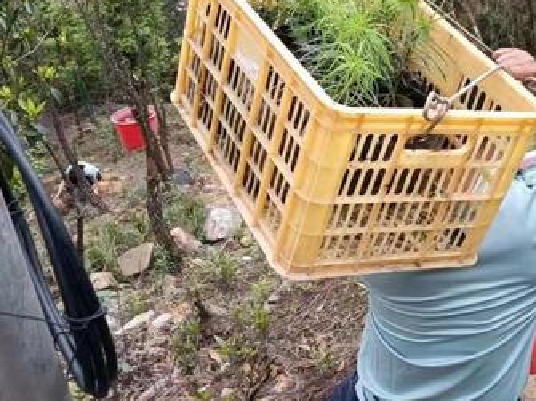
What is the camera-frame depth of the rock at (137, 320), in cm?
455.5
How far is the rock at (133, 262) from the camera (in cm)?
542.4
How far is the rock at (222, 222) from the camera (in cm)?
591.8
